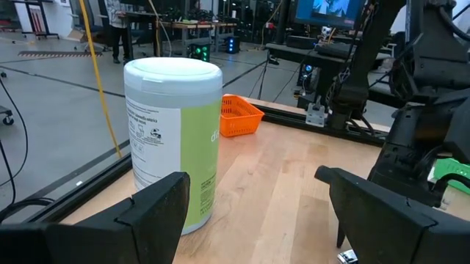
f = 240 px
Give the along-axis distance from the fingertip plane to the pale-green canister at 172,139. About 0.133 m
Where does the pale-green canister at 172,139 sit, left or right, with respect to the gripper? Left
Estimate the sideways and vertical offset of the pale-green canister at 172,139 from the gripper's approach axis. 0.077 m left / 0.034 m down
